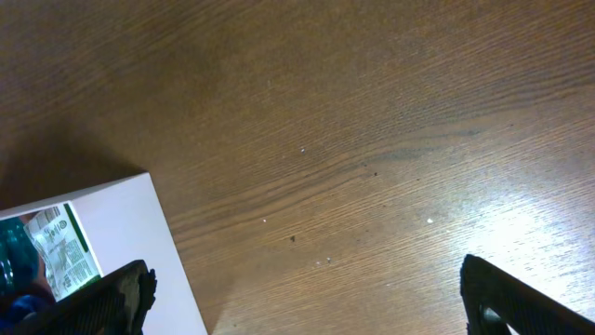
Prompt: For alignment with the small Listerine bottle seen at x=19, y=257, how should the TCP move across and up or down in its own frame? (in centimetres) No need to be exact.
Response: left: 27cm, down: 13cm

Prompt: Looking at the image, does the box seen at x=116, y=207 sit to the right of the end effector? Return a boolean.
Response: false

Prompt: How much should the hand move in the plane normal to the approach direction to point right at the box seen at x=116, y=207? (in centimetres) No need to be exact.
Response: left: 14cm, down: 6cm

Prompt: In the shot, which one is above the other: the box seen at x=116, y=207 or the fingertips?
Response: the box seen at x=116, y=207

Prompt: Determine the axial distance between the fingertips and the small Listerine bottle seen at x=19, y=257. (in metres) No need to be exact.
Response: about 0.16m

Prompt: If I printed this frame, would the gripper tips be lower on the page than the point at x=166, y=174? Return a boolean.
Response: true

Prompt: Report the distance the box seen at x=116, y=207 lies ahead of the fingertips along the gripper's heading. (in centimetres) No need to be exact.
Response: about 13cm

